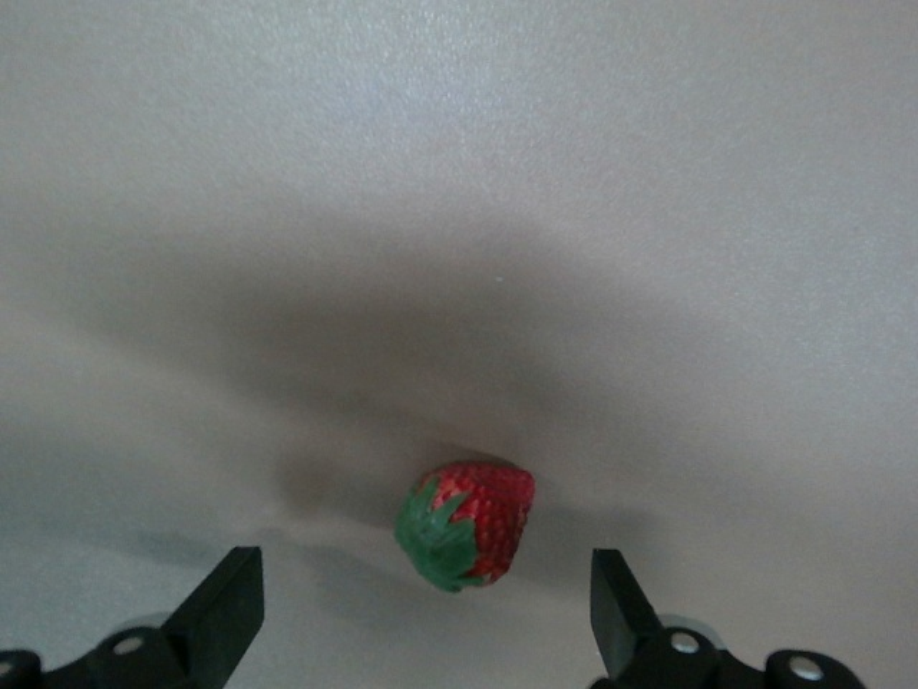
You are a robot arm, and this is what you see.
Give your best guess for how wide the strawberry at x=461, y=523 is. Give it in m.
0.030 metres
